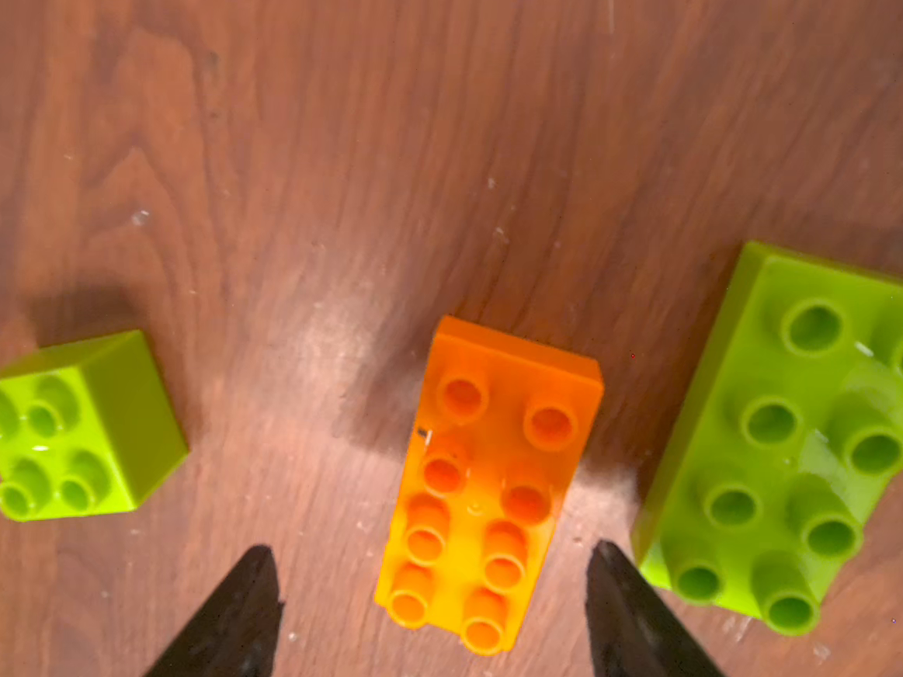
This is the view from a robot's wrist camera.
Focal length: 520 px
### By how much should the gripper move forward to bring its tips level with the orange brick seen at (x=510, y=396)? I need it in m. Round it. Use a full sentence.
Only counting the approach direction, the orange brick seen at (x=510, y=396) is forward of the fingertip plane by 0.01 m.

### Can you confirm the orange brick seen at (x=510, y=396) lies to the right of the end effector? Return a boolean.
True

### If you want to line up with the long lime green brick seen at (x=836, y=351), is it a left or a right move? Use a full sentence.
Relative to my fingers, the long lime green brick seen at (x=836, y=351) is on my right.

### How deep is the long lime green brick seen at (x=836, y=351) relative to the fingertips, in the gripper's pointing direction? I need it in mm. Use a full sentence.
Projected onto the approach axis, the distance from the fingertips to the long lime green brick seen at (x=836, y=351) comes to 7 mm.

